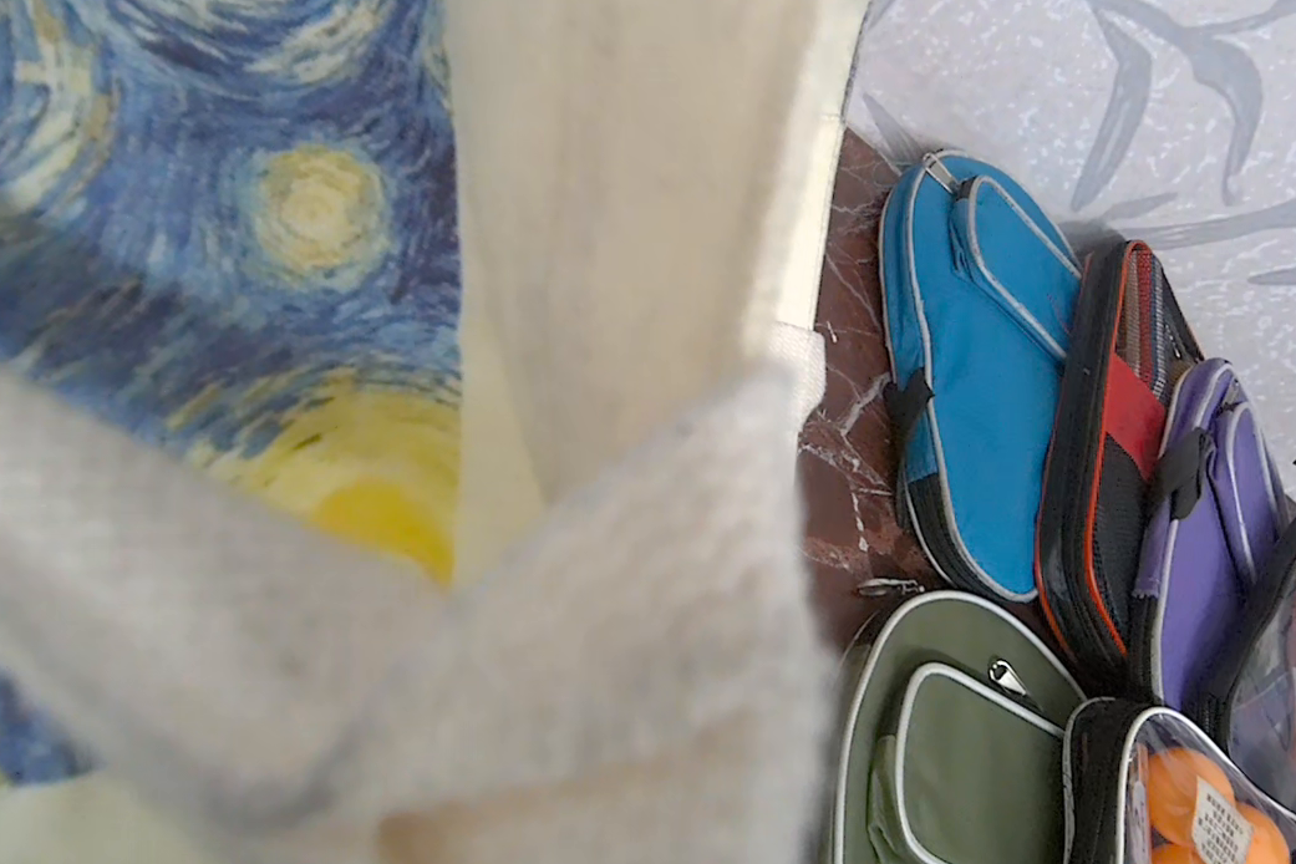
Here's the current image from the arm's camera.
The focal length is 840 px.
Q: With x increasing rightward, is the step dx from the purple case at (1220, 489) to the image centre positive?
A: no
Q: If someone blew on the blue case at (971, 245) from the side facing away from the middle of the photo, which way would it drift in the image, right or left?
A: left
